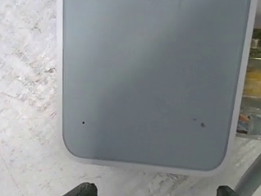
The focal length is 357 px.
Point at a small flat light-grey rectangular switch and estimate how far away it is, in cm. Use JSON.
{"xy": [158, 56], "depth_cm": 12.8}
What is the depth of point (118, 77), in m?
0.13
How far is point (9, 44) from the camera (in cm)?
15.2
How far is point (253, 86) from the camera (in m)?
0.14
